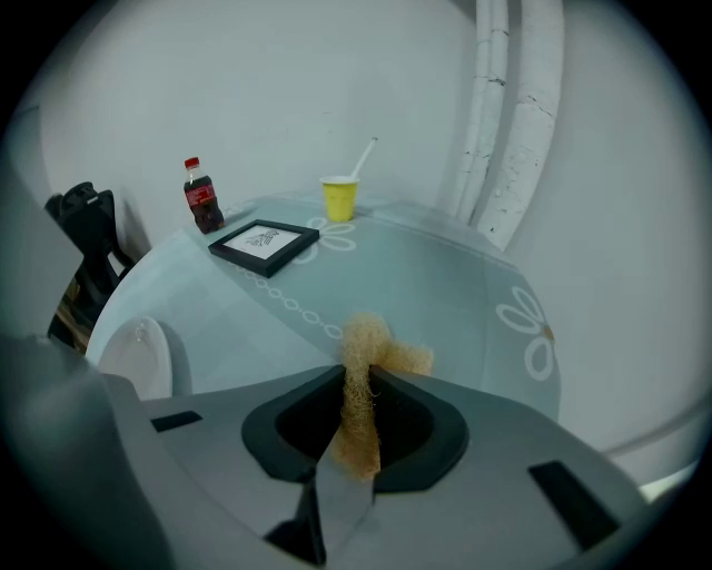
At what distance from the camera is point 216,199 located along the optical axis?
275 millimetres

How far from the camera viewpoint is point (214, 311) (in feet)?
0.50

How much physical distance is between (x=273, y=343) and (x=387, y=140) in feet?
2.56

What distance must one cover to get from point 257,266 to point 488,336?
0.27 metres

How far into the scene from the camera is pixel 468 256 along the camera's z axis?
24.9 cm

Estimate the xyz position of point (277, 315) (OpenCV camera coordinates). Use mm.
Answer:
(-78, 29, 154)

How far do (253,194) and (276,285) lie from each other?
0.76 meters

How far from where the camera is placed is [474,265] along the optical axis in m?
0.23

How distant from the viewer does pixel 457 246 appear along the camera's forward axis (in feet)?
0.89

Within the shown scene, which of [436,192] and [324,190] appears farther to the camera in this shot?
[436,192]

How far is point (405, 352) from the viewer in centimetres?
12.0

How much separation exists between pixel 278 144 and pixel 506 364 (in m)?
0.91

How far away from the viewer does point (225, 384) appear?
0.10m

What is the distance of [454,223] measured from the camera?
1.175 feet

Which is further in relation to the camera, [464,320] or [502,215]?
[502,215]

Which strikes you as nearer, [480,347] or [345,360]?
[345,360]

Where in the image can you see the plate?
[139,354]

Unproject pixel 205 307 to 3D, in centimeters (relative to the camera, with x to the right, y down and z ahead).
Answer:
(-17.3, 2.5, 15.3)
